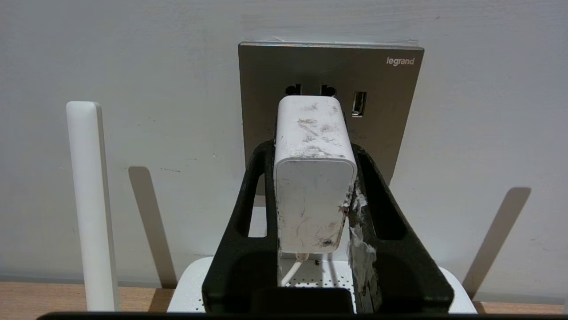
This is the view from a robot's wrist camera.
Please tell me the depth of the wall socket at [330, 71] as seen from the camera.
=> 14.6 cm
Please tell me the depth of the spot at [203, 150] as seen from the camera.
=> 18.1 cm
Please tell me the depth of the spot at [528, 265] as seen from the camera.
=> 22.4 cm
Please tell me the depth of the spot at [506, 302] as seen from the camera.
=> 24.8 cm
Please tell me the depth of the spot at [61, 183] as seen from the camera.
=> 19.6 cm
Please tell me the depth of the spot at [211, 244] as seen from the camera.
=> 22.1 cm
